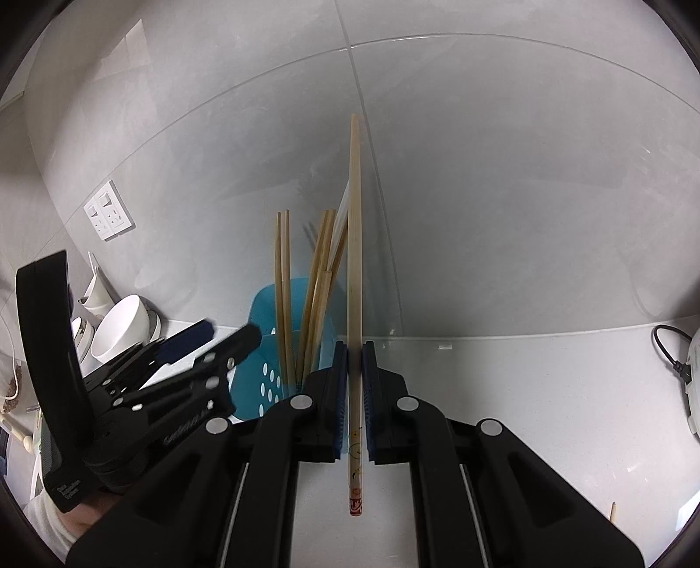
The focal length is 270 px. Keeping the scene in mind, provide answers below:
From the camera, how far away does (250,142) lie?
7.96 inches

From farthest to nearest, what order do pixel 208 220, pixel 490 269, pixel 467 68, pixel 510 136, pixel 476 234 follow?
pixel 208 220 > pixel 490 269 > pixel 476 234 > pixel 510 136 > pixel 467 68

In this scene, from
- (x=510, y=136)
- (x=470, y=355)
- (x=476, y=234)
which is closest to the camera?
(x=510, y=136)

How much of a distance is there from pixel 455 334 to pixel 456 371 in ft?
0.163

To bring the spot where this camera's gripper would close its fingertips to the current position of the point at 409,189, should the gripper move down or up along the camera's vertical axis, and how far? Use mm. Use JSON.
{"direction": "up", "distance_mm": 115}

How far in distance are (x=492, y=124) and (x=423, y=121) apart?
53 millimetres

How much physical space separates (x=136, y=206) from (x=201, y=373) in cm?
33.0

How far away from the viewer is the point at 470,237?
0.750 feet

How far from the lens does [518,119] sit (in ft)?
0.476

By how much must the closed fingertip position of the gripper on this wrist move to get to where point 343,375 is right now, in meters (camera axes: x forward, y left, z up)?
(-0.031, 0.006, 0.002)

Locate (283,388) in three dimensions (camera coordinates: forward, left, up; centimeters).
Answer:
(23.4, 7.0, -9.8)

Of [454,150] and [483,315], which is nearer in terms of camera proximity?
[454,150]

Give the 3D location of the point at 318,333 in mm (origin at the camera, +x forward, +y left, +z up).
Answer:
(221, 32, -41)

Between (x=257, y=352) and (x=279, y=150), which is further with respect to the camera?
(x=257, y=352)

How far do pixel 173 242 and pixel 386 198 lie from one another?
11.90 inches

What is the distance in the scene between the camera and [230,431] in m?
0.062

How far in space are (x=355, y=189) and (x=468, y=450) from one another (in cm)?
12.8

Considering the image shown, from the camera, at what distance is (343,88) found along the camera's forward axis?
16.0 centimetres

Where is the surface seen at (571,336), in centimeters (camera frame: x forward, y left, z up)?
(28.0, -29.5, -7.1)

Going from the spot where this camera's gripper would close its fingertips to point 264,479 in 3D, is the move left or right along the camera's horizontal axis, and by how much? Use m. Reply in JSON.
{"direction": "left", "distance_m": 0.022}

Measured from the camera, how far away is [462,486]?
0.044 metres

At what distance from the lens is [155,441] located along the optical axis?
2.82 inches

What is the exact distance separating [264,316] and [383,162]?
0.200 meters

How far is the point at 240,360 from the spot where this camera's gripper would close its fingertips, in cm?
7.5

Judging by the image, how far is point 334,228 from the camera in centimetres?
21.4

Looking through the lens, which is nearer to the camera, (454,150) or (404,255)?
(454,150)

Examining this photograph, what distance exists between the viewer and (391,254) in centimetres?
26.2
